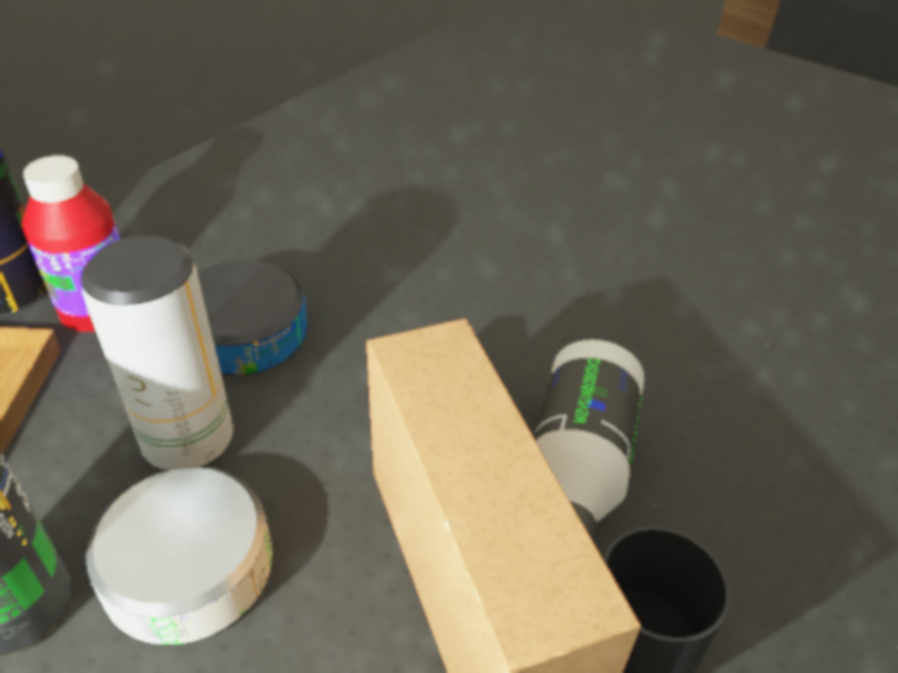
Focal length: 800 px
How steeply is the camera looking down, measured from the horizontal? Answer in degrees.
approx. 43°
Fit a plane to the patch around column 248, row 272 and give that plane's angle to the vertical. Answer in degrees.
approx. 90°
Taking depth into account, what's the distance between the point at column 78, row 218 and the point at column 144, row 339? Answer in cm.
approx. 15.5cm
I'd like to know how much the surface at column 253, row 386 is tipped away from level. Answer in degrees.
approx. 0°
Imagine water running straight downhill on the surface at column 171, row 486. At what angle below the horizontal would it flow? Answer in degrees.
approx. 0°
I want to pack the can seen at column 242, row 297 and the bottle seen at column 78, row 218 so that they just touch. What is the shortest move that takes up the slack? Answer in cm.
approx. 4.1cm
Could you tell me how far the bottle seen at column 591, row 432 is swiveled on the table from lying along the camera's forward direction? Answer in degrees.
approx. 15°
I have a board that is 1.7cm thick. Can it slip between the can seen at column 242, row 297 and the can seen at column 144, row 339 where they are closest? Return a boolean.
true
